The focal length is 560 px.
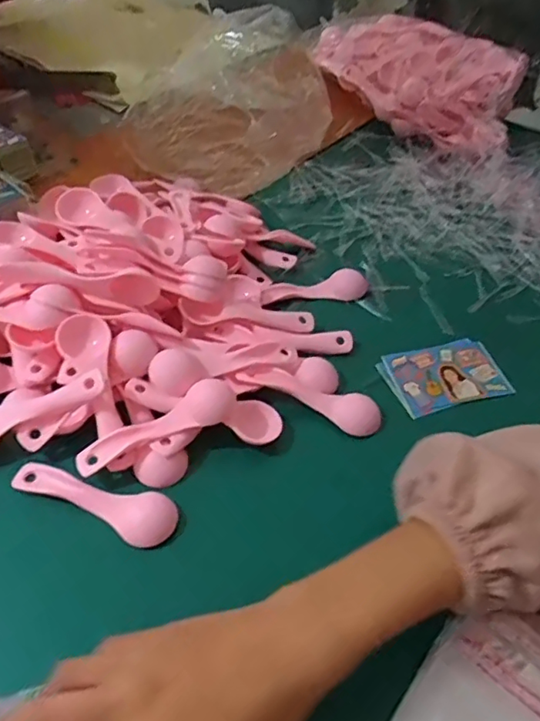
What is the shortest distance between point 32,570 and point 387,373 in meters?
0.301

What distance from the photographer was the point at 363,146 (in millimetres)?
724

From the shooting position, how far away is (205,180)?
63.2 cm

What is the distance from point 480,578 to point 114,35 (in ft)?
3.873

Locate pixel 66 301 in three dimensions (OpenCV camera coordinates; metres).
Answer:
(-0.148, -0.043, 0.406)

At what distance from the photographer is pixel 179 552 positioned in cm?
40.5

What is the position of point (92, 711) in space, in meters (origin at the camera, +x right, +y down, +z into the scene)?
(-0.076, 0.150, 0.239)

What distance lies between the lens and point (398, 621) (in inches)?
10.21

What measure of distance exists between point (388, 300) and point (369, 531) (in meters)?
0.213

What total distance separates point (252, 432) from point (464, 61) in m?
0.632

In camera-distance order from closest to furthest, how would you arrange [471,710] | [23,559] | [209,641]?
1. [209,641]
2. [471,710]
3. [23,559]

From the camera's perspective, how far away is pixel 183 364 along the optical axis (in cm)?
40.8

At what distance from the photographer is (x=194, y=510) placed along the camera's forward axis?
407mm

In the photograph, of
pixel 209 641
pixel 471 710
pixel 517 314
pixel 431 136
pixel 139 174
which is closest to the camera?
pixel 209 641

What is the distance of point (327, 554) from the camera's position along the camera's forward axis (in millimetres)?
411

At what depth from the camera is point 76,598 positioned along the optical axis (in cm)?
38.7

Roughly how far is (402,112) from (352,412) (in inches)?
18.81

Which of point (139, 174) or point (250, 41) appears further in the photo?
point (250, 41)

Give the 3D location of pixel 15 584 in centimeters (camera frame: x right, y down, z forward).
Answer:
(-17.2, 15.1, 37.7)

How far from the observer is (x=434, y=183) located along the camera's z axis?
65.9 cm

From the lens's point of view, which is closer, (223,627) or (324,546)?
(223,627)

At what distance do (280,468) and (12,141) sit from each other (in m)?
0.445

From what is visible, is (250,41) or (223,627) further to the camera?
(250,41)
